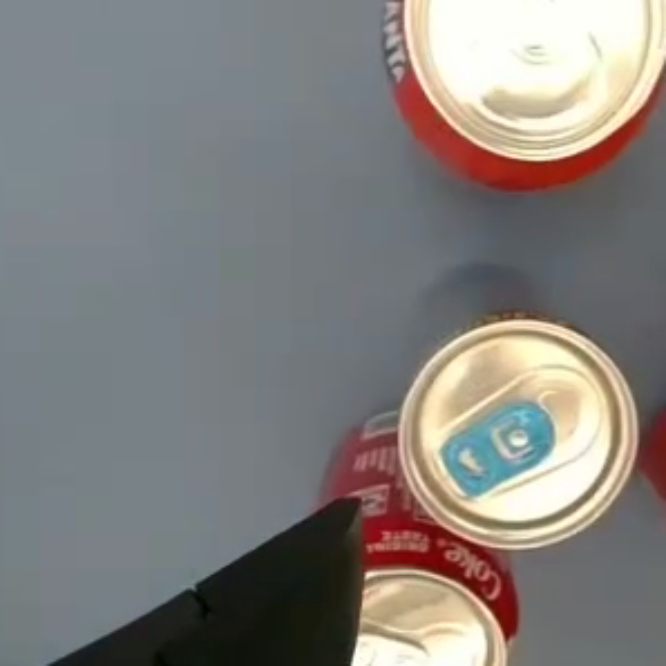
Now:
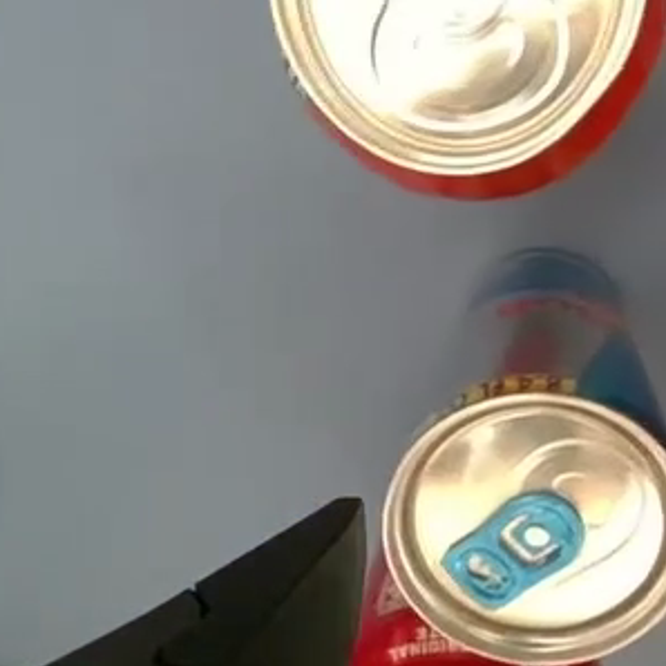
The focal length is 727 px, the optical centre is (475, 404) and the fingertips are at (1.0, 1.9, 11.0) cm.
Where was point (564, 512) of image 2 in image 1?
[542, 420]
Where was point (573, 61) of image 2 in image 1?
[600, 101]
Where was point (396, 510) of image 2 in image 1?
[414, 403]
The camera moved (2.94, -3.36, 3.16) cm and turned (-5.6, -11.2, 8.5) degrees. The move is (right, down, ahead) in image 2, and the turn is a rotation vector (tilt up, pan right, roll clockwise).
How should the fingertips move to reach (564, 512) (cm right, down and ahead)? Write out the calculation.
Same point in image 1: (542, 420)
Lens distortion: small
Corrected for the turn = (542, 420) rotated by (5.6, 11.2, -8.5) degrees = (686, 327)
Parallax in y = 327 - 512 = -185 px
Pixels from centre = 327 - 404 = -77 px
Depth = (focal length * move down - pixels from centre * move ahead) / parallax = (727 * (-3.36) - (-77) * 3.16) / (-185) = (-2442.72 - (-243.32)) / (-185) = -2199.4 / (-185) = 11.9 cm
Right of the camera = (x - centre x) * depth / focal length = (564 - 475) * 11.9 / 727 = 1.5 cm
Down from the camera = (y - centre y) * depth / focal length = (512 - 404) * 11.9 / 727 = 1.8 cm
Offset = (right, down, depth) - fingertips = (1.5, 1.8, 11.9) - (1.0, 1.9, 11.0) = (0.5, -0.1, 0.9) cm
Would the fingertips close on that exact spot? maybe
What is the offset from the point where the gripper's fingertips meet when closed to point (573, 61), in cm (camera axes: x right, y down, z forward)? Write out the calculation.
Same point in image 1: (600, 101)
Lens distortion: small
Corrected for the turn = (600, 101) rotated by (5.6, 11.2, -8.5) degrees = (705, -32)
Parallax in x = 705 - 573 = 132 px
Pixels from centre = 705 - 475 = 230 px
Depth = (focal length * move right - pixels from centre * move ahead) / parallax = (727 * 2.94 - 230 * 3.16) / 132 = (2137.38 - 726.8) / 132 = 1410.58 / 132 = 10.7 cm
Right of the camera = (x - centre x) * depth / focal length = (573 - 475) * 10.7 / 727 = 1.4 cm
Down from the camera = (y - centre y) * depth / focal length = (61 - 404) * 10.7 / 727 = -5.0 cm
Offset = (right, down, depth) - fingertips = (1.4, -5.0, 10.7) - (1.0, 1.9, 11.0) = (0.4, -6.9, -0.3) cm
Would the fingertips close on that exact spot? no
